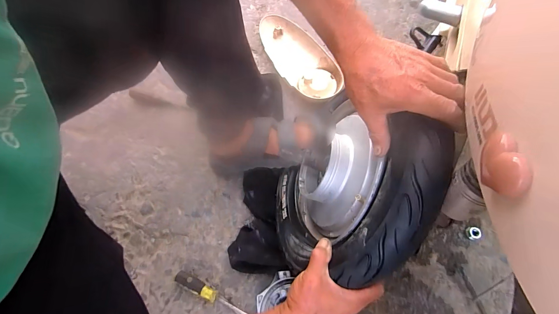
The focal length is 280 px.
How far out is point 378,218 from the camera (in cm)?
33.6

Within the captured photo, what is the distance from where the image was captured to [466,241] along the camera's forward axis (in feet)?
2.028

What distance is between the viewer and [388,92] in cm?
30.2

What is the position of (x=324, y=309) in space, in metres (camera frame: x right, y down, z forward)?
(0.057, 0.195, 0.353)

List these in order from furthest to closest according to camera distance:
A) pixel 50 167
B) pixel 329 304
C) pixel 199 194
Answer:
pixel 199 194 → pixel 329 304 → pixel 50 167

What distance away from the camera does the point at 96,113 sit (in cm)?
74.2

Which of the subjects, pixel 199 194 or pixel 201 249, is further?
pixel 199 194

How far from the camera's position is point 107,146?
729 millimetres

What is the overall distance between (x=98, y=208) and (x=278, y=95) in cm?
53.0

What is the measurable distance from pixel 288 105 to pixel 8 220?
0.605m

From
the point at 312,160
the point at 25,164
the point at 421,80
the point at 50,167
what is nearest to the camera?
the point at 25,164

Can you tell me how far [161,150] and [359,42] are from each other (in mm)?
594

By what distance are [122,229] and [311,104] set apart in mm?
548

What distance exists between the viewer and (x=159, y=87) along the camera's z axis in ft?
2.511

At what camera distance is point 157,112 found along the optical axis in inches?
29.19

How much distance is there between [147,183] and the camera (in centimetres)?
69.4

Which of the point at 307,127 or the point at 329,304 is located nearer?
the point at 329,304

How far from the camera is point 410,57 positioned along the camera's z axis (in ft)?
1.005

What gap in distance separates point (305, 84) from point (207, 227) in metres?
0.441

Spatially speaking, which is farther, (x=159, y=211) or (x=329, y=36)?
(x=159, y=211)

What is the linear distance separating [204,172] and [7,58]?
0.536 m

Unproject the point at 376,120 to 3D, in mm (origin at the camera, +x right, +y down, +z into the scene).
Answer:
(115, -43, 328)

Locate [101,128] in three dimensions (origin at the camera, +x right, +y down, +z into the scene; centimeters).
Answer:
(-47.7, -7.8, 74.0)
